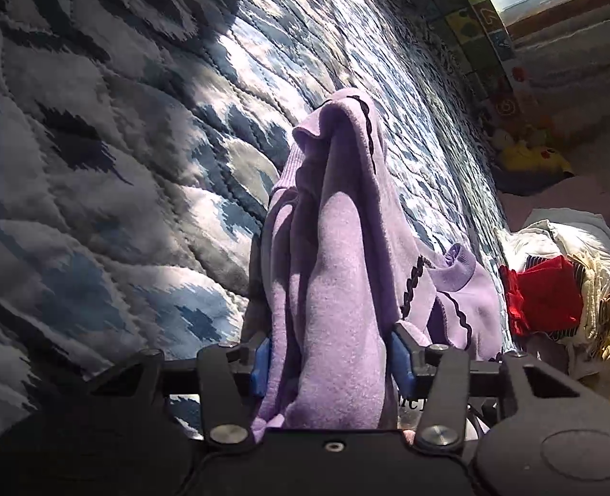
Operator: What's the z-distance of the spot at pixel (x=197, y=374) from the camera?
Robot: 8.7 cm
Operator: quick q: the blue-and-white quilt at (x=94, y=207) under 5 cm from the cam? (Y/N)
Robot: N
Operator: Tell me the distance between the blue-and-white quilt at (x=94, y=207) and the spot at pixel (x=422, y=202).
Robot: 40.4 cm
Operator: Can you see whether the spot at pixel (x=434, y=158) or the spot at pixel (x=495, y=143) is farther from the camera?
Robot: The spot at pixel (x=495, y=143)
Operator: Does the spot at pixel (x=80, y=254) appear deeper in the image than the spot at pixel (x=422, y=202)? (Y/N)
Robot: N
